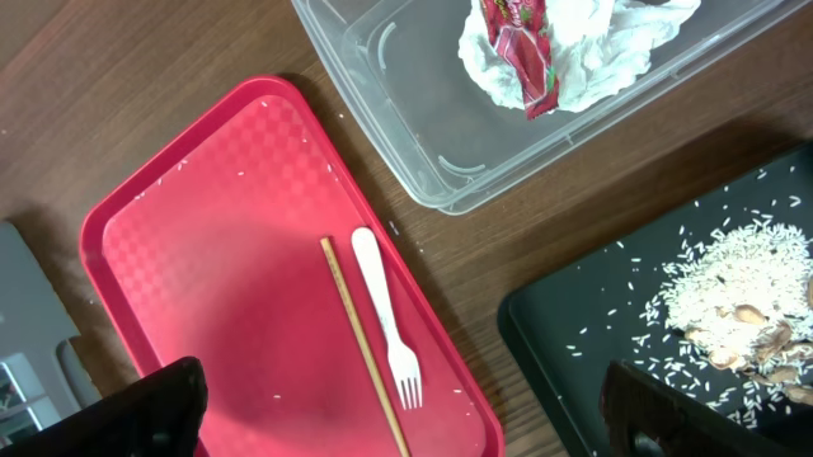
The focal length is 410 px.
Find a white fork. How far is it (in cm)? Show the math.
Pixel: (402, 357)
Endpoints: (361, 227), (417, 407)
Apparent span = sqrt((417 - 361)^2 + (407 - 227)^2) = 189 px
Real span: about 16.5 cm
Depth = focal length * real span / apparent span = 410 * 16.5 / 189 = 35.8 cm
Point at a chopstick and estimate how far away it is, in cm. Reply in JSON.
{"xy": [325, 240], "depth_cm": 37.3}
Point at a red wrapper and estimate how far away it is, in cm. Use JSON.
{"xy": [524, 19], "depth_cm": 29.6}
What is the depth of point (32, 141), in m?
0.46
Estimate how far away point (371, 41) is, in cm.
35.8
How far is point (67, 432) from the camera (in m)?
0.06
